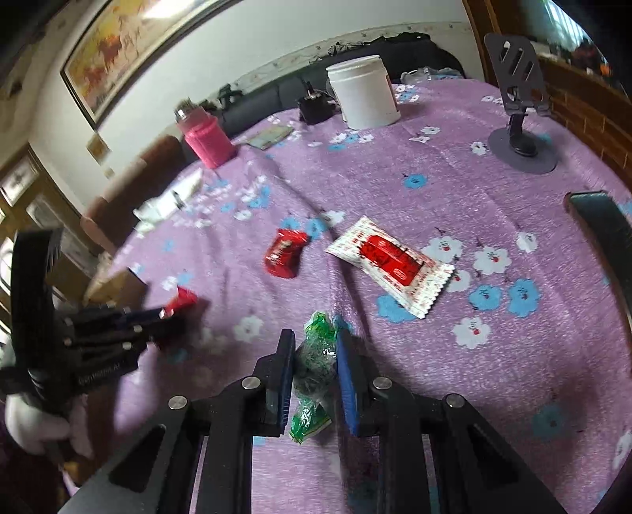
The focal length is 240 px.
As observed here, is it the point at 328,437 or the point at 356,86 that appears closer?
the point at 328,437

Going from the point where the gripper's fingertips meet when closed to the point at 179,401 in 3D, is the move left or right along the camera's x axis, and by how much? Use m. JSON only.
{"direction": "left", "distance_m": 0.045}

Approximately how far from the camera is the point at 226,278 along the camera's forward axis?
21.4 cm

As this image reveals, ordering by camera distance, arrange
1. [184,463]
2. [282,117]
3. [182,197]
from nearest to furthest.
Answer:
[184,463] → [182,197] → [282,117]

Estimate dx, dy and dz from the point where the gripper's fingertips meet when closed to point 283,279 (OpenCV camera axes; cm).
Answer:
(-2.4, -3.1, 5.6)

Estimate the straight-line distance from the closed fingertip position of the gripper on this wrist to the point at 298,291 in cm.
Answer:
4.9

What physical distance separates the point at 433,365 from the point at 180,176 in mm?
768

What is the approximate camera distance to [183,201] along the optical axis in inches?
17.08

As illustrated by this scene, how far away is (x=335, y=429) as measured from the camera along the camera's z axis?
105mm

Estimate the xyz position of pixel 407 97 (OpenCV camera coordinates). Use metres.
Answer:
(0.175, -0.324, 0.337)

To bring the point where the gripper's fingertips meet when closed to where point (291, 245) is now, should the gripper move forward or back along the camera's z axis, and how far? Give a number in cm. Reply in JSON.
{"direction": "forward", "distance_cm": 5.2}

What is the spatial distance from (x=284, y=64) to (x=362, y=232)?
1606 millimetres

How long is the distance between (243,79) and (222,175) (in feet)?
4.445

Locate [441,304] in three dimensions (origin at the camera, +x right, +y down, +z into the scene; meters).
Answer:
(0.073, 0.018, 0.123)

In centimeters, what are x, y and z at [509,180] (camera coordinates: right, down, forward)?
(17.3, -8.0, 14.9)

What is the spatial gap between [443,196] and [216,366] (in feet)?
0.724

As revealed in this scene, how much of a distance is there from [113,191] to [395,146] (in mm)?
1528

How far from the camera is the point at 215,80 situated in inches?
45.99

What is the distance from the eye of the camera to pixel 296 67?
43.86 inches

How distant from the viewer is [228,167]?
439mm

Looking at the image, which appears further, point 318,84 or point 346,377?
point 318,84

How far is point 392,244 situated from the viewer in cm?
14.0

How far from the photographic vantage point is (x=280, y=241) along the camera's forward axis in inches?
7.44

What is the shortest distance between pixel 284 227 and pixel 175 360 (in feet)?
0.509

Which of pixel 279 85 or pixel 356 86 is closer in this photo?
pixel 356 86

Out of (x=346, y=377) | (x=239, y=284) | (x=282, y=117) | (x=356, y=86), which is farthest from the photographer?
(x=282, y=117)

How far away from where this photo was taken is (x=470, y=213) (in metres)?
0.150
